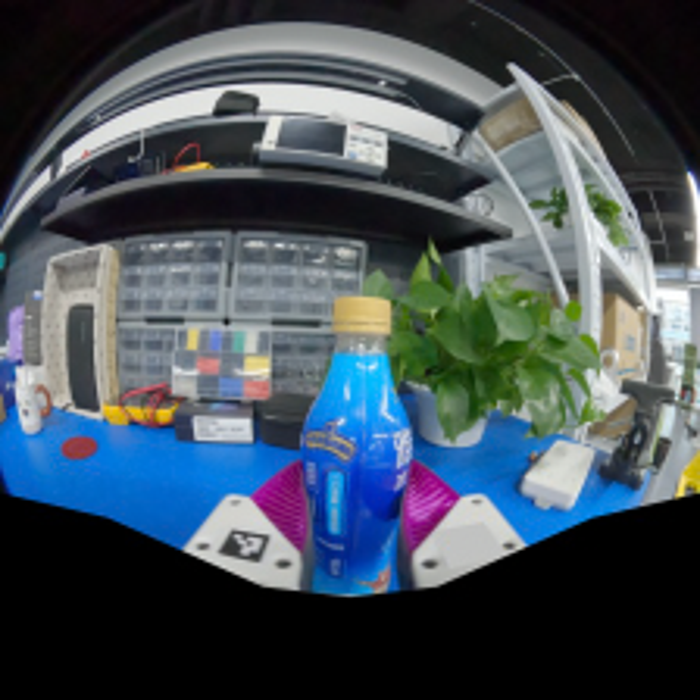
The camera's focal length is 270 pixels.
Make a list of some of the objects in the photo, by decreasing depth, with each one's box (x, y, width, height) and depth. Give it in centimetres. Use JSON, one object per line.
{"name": "colorful component box", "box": [172, 328, 100, 72], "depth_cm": 45.0}
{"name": "black box", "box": [175, 400, 78, 44], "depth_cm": 38.3}
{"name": "green potted plant", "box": [362, 244, 238, 203], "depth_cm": 28.4}
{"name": "white plastic box", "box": [522, 441, 75, 68], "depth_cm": 24.9}

